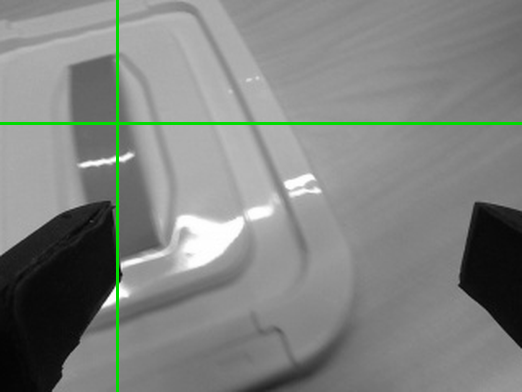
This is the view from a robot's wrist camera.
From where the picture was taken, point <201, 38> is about 0.215 metres away.
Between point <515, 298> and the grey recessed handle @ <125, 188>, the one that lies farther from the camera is the grey recessed handle @ <125, 188>.
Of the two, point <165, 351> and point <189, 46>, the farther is point <189, 46>.
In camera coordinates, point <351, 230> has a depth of 0.160 metres.
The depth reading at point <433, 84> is 0.202 metres.
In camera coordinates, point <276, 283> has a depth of 0.148 metres.
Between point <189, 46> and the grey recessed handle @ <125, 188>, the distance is 0.099 metres.
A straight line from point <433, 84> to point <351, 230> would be 0.107 metres long.
